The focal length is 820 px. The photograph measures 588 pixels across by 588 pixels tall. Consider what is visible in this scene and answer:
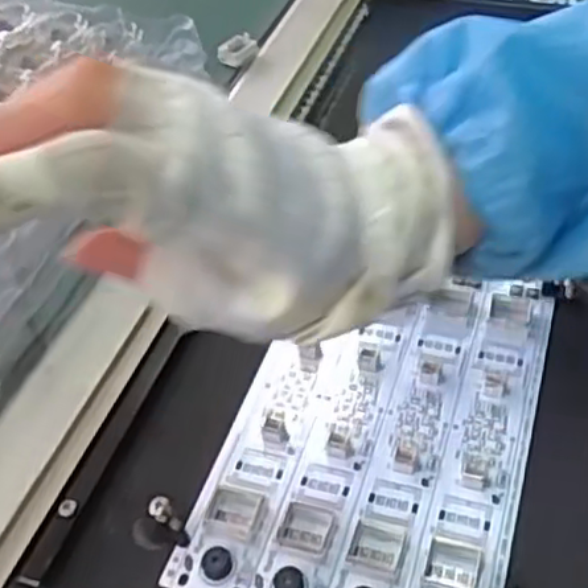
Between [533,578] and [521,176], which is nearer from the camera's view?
[521,176]

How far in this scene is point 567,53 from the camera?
260 millimetres

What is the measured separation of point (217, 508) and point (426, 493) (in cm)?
8.7

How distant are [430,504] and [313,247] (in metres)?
0.14

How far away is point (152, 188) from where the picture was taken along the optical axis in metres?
0.23

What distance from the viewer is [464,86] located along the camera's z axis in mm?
278

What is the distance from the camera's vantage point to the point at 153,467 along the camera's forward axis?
0.36 metres

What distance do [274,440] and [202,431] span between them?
32mm

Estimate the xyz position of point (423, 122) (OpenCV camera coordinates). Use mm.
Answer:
(47, -62, 290)

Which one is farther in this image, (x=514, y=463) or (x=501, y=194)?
(x=514, y=463)

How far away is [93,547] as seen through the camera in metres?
0.34

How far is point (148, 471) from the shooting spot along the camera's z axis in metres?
0.36

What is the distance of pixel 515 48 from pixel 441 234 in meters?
0.07

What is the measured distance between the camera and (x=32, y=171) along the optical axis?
0.728 ft

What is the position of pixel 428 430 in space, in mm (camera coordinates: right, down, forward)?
(61, 61, 366)

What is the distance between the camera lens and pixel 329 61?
1.913ft

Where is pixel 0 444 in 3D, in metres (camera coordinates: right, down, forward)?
(-0.128, 0.066, 0.382)

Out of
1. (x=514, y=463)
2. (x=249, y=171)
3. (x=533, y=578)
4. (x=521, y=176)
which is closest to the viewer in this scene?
(x=249, y=171)

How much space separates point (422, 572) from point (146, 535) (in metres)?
0.11

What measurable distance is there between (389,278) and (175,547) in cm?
15.0

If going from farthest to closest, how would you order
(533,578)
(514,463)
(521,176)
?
(514,463) > (533,578) > (521,176)

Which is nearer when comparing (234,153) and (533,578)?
(234,153)

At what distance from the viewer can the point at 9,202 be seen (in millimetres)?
220
